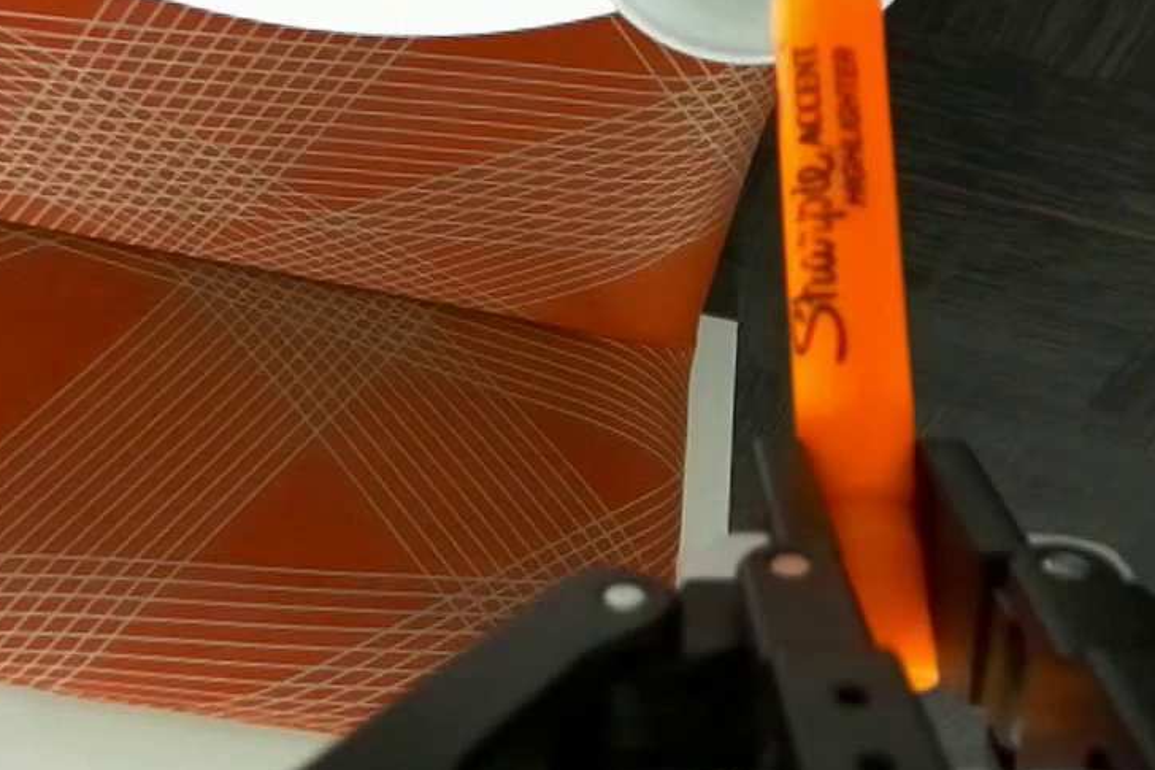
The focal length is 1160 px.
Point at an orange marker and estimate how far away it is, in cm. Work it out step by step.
Position in the image: (844, 256)
Edges: (790, 335), (907, 325)
Size in the image = sqrt((907 - 790)**2 + (335 - 325)**2) = 117 px
Physical size ~ 1.7 cm
Distance = focal length * physical size / size in the image = 1160 * 1.7 / 117 = 16.9 cm
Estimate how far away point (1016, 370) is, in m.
1.678
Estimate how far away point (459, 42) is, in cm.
77.4
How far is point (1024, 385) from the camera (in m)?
1.701
